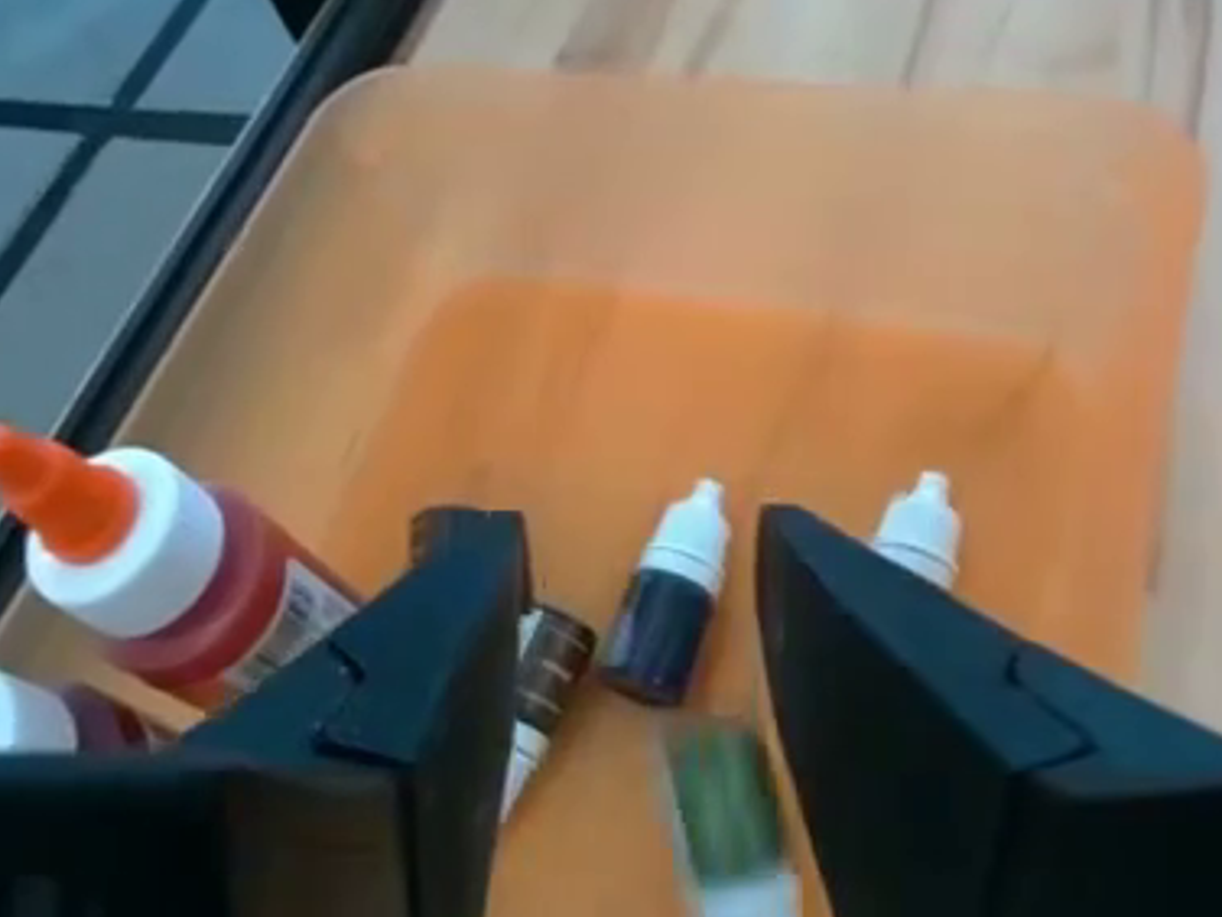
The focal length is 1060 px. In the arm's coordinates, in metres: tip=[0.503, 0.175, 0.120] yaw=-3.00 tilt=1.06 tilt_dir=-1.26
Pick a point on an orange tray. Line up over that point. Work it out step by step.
Orange tray: at (589, 287)
Where the gripper would land: (784, 846)
Offset right in the picture ≈ -0.030 m
Offset up in the picture ≈ 0.142 m
Picture right, in the arm's axes = (cos(yaw), sin(yaw)) = (cos(-3.00), sin(-3.00)) = (-0.990, -0.141)
Picture up, in the arm's axes = (-sin(yaw), cos(yaw)) = (0.141, -0.990)
Move = offset right · picture right + offset up · picture up = -0.030 · (-0.990, -0.141) + 0.142 · (0.141, -0.990) = (0.050, -0.136) m
Target = tip + move = (0.503, 0.175) + (0.050, -0.136) = (0.553, 0.039) m
Distance to move = √(0.050² + (-0.136)²) = 0.145 m
Lined up to begin with (within 0.02 m)? 0.145 ≥ 0.02, so no
